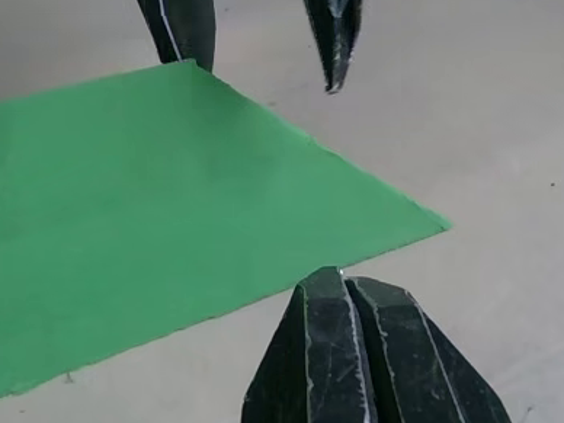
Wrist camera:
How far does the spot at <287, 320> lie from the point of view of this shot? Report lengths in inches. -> 3.0
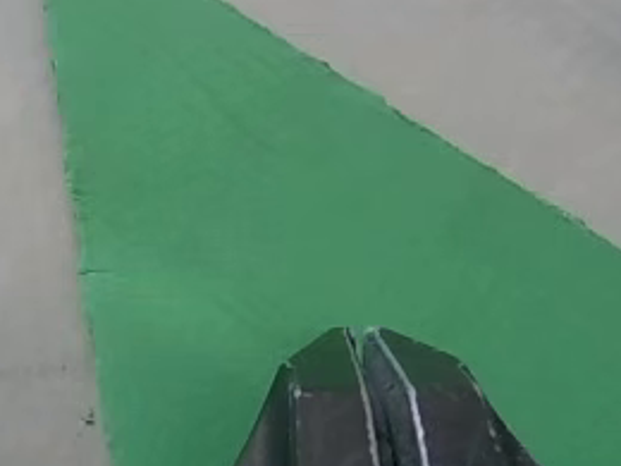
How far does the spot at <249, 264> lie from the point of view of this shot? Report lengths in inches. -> 4.2
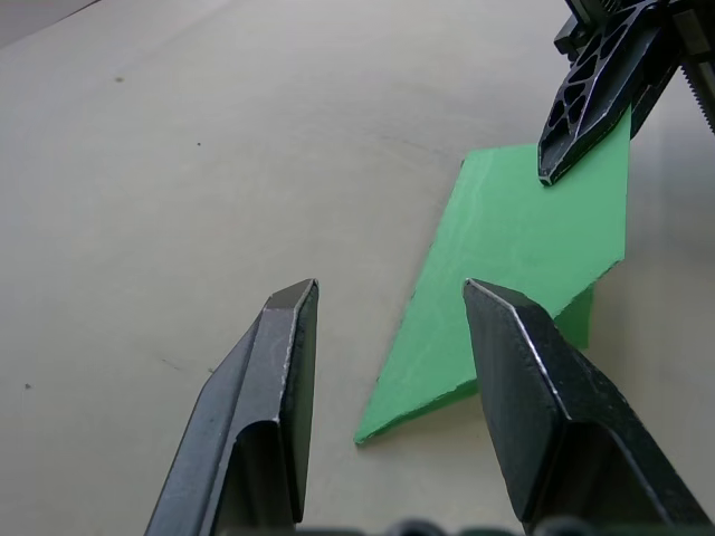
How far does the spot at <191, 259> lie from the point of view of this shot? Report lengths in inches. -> 6.8
